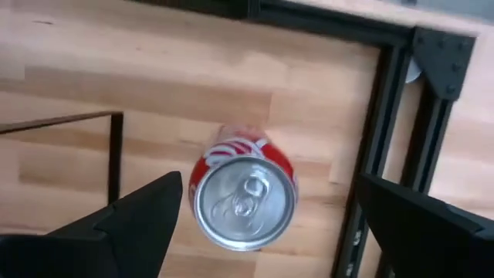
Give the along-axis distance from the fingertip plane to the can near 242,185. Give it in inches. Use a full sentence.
In the pointing direction, the distance still to close between the jaws and the can near 242,185 is 1.2 in.

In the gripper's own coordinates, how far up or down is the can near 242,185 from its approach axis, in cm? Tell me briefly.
Go 2.1 cm down.

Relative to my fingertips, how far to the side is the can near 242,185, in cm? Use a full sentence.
Measured sideways from the fingers, the position of the can near 242,185 is 1.6 cm to the left.

